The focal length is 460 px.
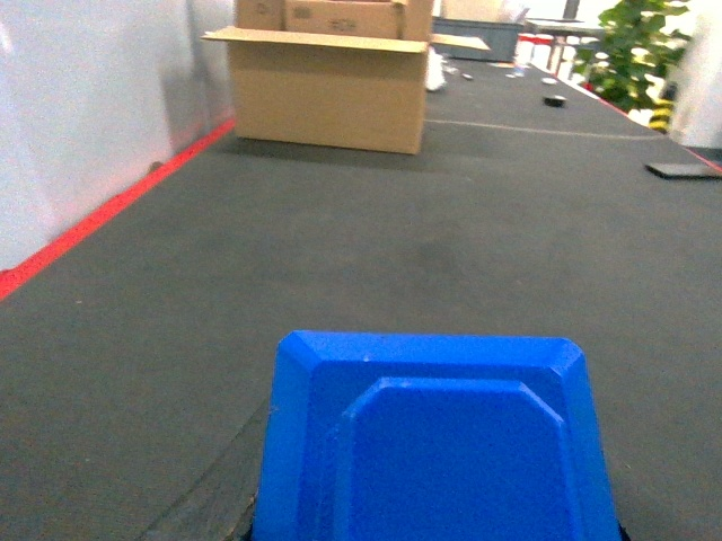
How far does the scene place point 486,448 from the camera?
0.063 metres

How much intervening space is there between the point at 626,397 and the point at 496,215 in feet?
1.467

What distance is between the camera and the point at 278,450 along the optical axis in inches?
2.51

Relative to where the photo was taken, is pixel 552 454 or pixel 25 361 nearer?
pixel 552 454

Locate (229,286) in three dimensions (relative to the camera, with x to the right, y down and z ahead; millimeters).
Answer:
(-189, 7, 611)

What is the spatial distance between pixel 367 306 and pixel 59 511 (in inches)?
14.37

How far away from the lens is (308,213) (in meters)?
0.816

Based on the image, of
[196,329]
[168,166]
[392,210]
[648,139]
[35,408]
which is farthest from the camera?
[648,139]

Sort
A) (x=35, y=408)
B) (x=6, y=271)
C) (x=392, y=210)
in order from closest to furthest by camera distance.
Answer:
(x=35, y=408), (x=6, y=271), (x=392, y=210)

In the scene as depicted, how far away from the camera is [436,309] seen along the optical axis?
0.591 metres

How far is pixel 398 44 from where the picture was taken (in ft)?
3.084

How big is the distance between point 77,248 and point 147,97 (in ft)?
1.315

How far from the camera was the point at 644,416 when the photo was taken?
0.455m

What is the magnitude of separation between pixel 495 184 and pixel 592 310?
45.7 centimetres

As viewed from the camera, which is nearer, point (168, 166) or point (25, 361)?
point (25, 361)

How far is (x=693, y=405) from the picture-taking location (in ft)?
1.548

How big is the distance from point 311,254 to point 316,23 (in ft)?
2.077

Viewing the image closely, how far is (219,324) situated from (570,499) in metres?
0.527

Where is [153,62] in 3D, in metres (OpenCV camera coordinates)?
(-0.442, -0.448, 0.923)

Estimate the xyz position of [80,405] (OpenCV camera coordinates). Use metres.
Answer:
(-0.277, 0.118, 0.433)

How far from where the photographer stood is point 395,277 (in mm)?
647

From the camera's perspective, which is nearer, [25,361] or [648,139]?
[25,361]

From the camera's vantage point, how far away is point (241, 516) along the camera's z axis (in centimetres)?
6.1
